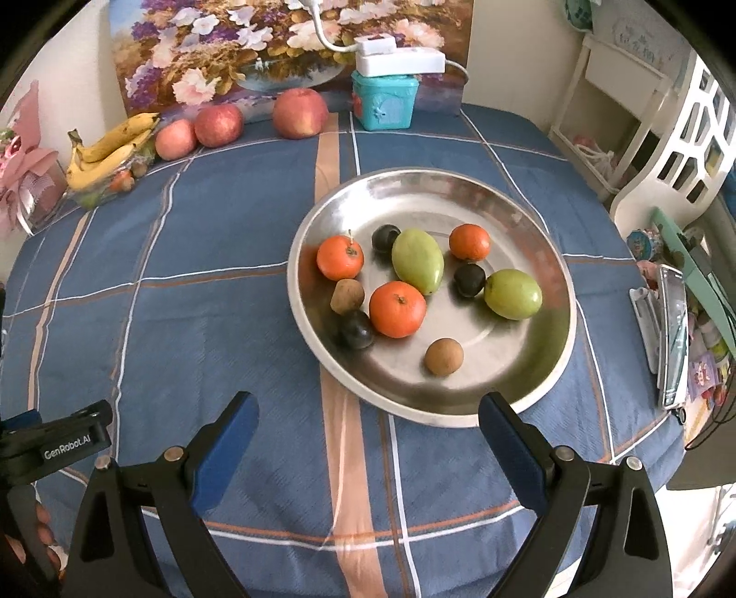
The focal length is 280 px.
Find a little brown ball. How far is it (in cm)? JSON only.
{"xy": [443, 357], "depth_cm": 18.5}
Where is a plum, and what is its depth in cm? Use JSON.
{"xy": [357, 329], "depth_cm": 18.6}
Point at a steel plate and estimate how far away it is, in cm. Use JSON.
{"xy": [510, 230], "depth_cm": 24.5}
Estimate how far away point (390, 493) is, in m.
0.159
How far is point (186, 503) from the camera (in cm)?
4.6
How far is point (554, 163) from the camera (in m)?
0.346
